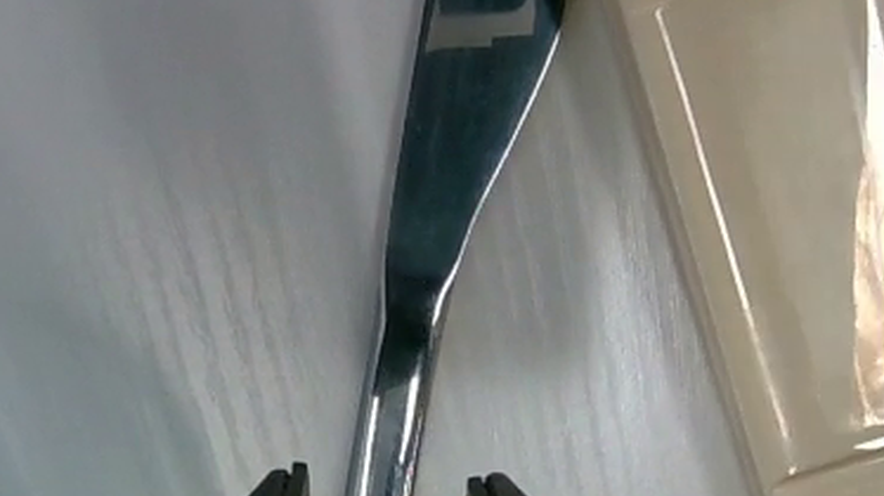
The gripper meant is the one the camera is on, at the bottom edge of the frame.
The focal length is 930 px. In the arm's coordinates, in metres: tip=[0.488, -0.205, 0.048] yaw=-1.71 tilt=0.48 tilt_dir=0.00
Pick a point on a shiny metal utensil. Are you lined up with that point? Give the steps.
Shiny metal utensil: at (490, 22)
Where the gripper would land: (397, 419)
Error right in the picture ≈ 0.014 m
Error up in the picture ≈ 0.071 m
Picture right, in the arm's axes = (cos(yaw), sin(yaw)) = (cos(-1.71), sin(-1.71)) = (-0.139, -0.990)
Picture up, in the arm's axes = (-sin(yaw), cos(yaw)) = (0.990, -0.139)
Move = error right × picture right + error up × picture up = 0.014 × (-0.139, -0.990) + 0.071 × (0.990, -0.139) = (0.068, -0.024) m
New position = tip + move = (0.488, -0.205) + (0.068, -0.024) = (0.556, -0.229) m
Length of the move = √(0.068² + (-0.024)²) = 0.072 m
Lined up (within 0.02 m)? 0.072 ≥ 0.02, so no
